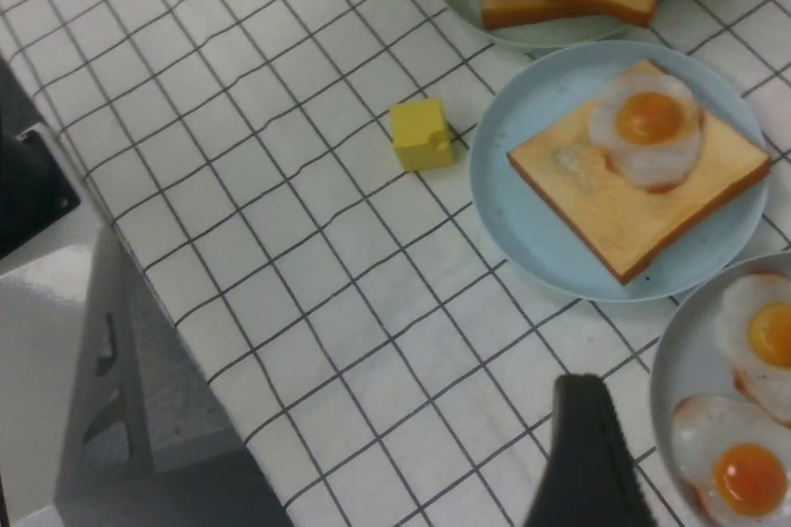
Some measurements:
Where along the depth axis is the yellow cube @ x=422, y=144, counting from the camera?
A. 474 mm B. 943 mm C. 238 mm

A

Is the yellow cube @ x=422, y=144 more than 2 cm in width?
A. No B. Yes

B

